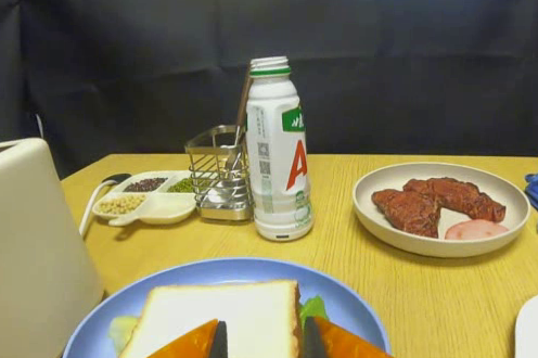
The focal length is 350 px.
[INFO] the white bottle_width: 57 millimetres.
[INFO] measured distance the white bottle near (277,154) to the blue plate near (213,275): 135 millimetres.
[INFO] depth to the round wooden table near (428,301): 240 millimetres.
